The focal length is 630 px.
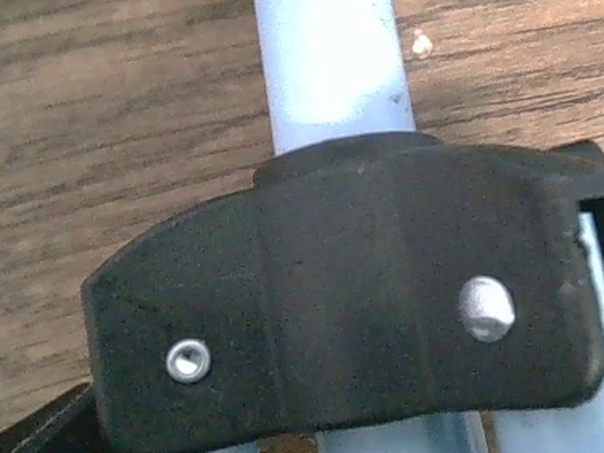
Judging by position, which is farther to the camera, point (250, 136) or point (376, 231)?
point (250, 136)

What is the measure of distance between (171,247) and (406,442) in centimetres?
3.3

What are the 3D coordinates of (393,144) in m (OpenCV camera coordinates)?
(0.010, -0.009, 0.068)

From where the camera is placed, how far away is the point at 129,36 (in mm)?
118

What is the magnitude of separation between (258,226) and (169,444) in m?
0.024

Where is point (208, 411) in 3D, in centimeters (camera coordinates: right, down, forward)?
(-0.9, 1.9, 6.7)

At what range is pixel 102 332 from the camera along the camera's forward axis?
6.9 cm

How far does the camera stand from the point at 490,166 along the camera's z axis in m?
0.059

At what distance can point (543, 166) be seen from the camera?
0.059 metres

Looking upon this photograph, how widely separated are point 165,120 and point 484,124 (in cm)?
5.9

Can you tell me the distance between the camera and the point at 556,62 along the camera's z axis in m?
0.116

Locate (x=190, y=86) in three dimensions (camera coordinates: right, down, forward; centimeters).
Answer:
(-2.0, -2.6, 11.7)

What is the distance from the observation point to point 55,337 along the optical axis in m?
0.114

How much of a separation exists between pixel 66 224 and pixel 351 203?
71mm

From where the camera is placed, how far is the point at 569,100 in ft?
0.380

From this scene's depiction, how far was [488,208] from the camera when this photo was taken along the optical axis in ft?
0.192

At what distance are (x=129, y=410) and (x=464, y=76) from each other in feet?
0.273

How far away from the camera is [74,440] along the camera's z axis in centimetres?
8.4
